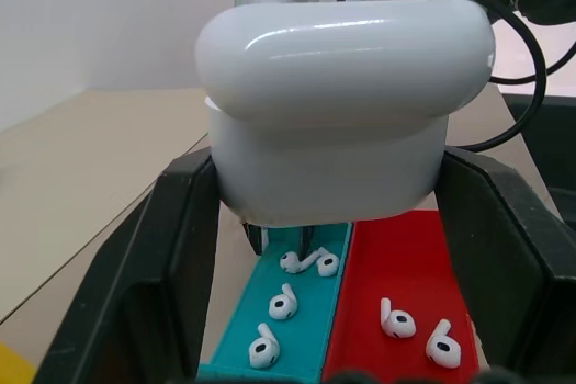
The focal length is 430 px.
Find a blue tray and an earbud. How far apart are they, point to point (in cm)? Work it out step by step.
Blue tray: pixel (303, 334), depth ~ 24.4 cm
Earbud: pixel (396, 322), depth ~ 23.8 cm
Difference across the image ~ 5.3 cm
Depth difference = 24.4 - 23.8 = 0.6 cm
Distance = sqrt(difference across the image**2 + depth difference**2) = sqrt(5.3**2 + 0.6**2) = 5.3 cm
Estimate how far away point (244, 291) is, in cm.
28.5
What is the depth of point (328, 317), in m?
0.230
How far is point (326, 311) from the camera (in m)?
0.258
